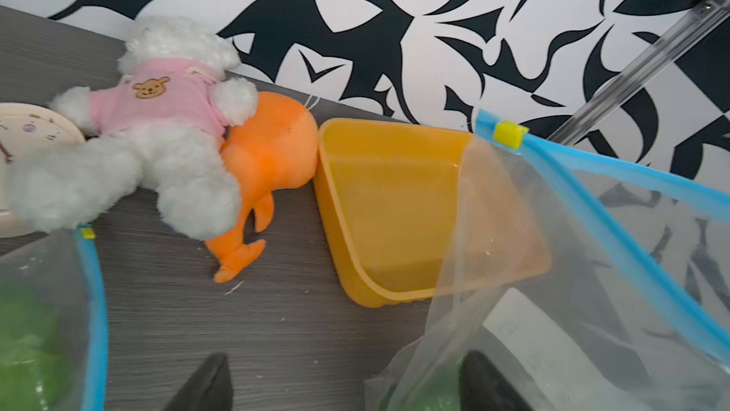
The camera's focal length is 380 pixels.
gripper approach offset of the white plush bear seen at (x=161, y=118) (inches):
11.5
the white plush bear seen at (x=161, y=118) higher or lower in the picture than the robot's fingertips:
higher
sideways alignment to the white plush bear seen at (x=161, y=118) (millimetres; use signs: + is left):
+177
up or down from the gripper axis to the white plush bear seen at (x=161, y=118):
down
